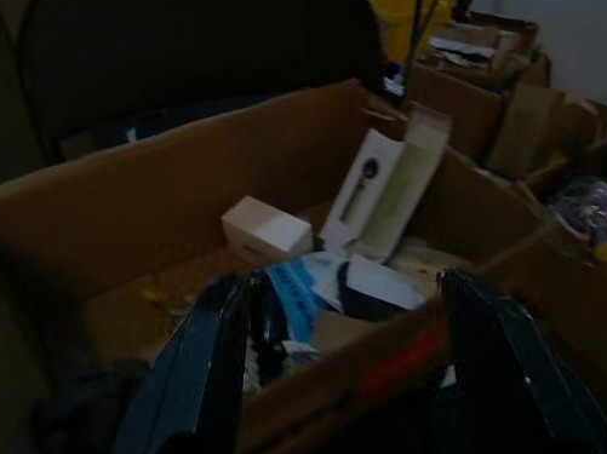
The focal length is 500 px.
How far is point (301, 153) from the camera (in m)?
0.606
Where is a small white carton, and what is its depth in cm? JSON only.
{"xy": [269, 231], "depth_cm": 55.2}
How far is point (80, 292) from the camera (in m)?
0.540
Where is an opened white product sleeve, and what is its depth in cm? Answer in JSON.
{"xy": [389, 193], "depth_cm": 52.1}
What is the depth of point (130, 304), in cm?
55.4
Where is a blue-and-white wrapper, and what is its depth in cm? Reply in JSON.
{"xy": [299, 298], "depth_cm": 50.2}
